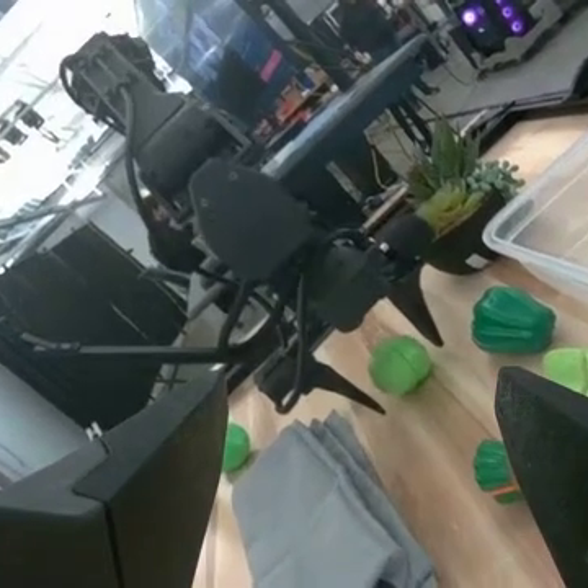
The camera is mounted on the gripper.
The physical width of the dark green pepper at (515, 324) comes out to 0.052m.
